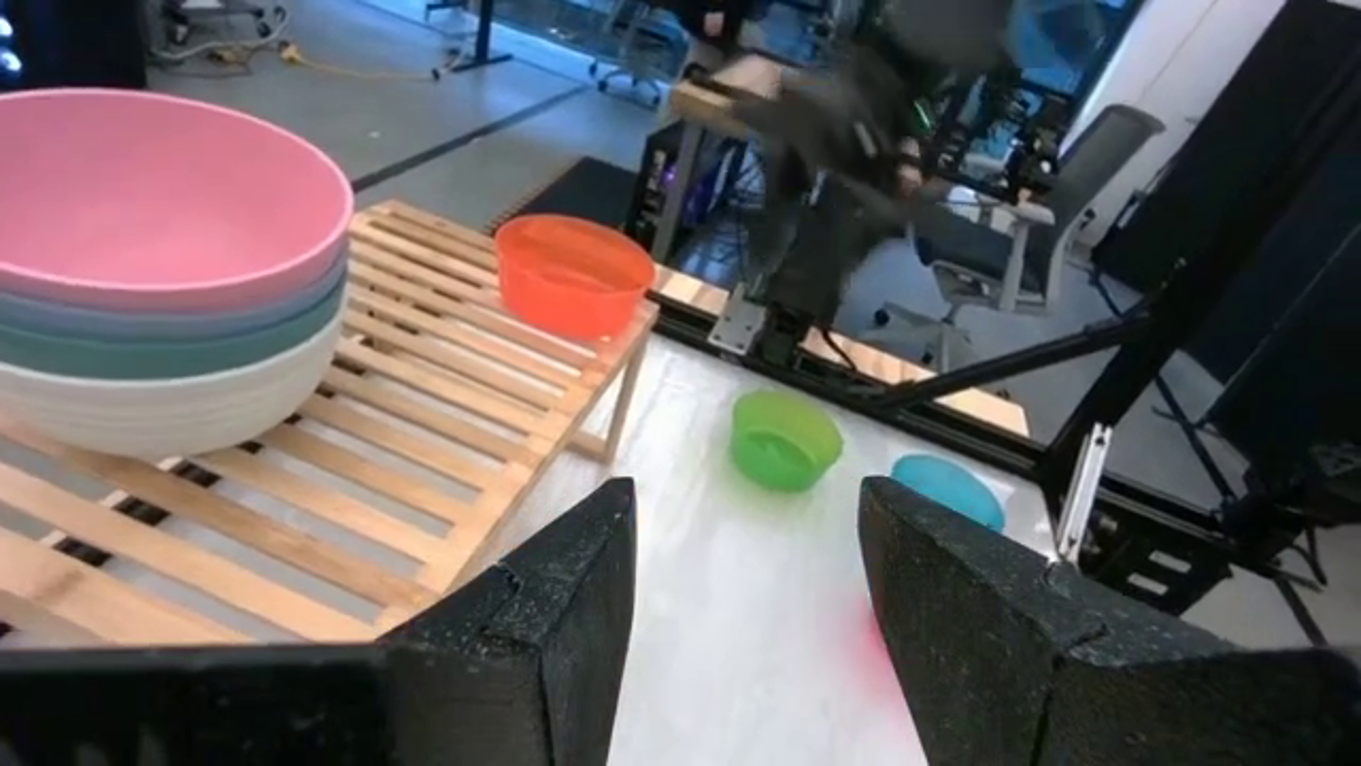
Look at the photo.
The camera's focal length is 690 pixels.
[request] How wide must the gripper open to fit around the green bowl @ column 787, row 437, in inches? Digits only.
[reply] 4.6
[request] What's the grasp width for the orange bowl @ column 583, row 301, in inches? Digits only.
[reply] 4.3
